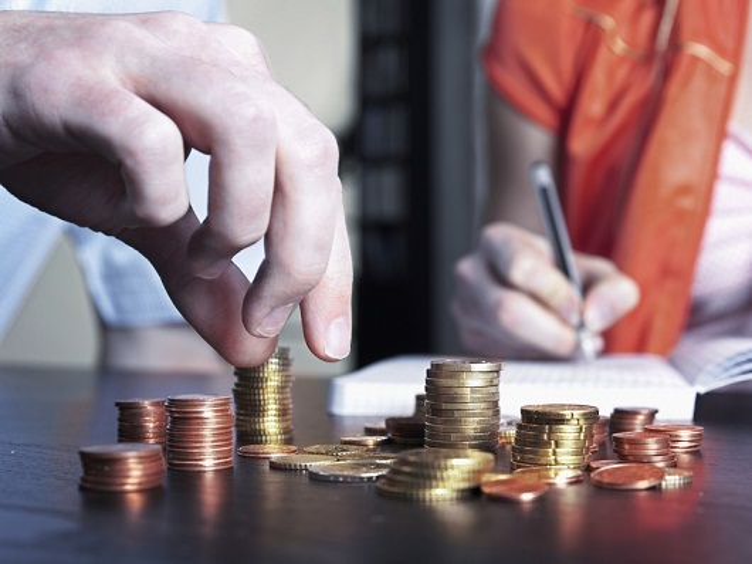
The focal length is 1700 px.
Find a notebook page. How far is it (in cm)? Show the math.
Pixel: (525, 387)
Opposite edges: (329, 389), (690, 387)
Span in the image = √((690 − 329)² + (389 − 387)²) = 361 px
Physical span ≈ 14.9 cm
Distance = focal length × physical span / span in the image = 1700 × 14.9 / 361 = 70.2 cm
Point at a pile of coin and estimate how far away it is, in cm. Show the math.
Pixel: (434, 475)
Opposite edges: (376, 483), (493, 465)
Span in the image = √((493 − 376)² + (483 − 465)²) = 118 px
Physical span ≈ 3.3 cm
Distance = focal length × physical span / span in the image = 1700 × 3.3 / 118 = 47.5 cm
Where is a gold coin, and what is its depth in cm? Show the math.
Pixel: (552, 475)
Opposite edges: (514, 472), (583, 476)
Span in the image = √((583 − 514)² + (476 − 472)²) = 69 px
Physical span ≈ 2.1 cm
Distance = focal length × physical span / span in the image = 1700 × 2.1 / 69 = 51.7 cm
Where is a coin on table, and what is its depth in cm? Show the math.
Pixel: (348, 472)
Opposite edges: (308, 473), (388, 469)
Span in the image = √((388 − 308)² + (473 − 469)²) = 80 px
Physical span ≈ 2.4 cm
Distance = focal length × physical span / span in the image = 1700 × 2.4 / 80 = 51.0 cm
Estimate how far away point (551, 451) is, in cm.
52.0
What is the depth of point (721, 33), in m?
1.246
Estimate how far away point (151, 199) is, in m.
0.508
